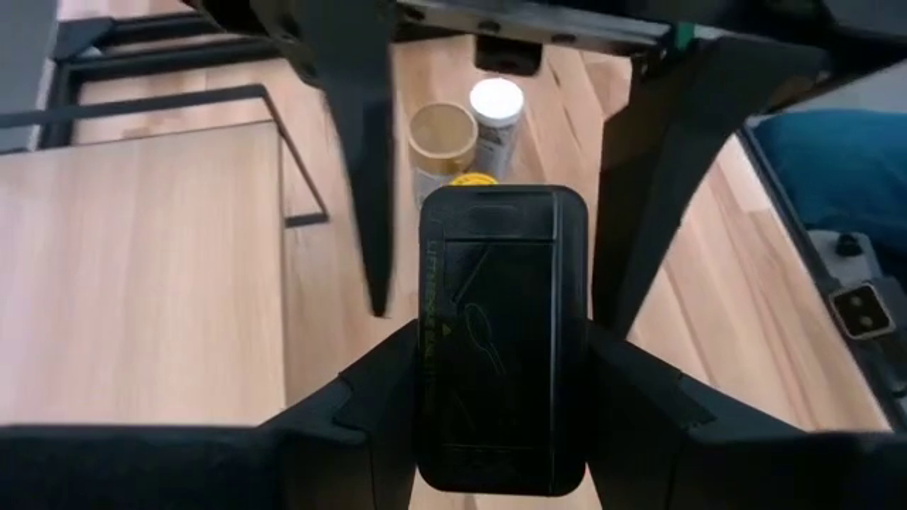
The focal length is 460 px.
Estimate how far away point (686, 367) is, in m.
0.409
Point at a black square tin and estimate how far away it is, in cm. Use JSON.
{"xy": [503, 333], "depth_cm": 8.3}
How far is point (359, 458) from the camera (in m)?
0.055
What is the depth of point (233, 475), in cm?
3.6
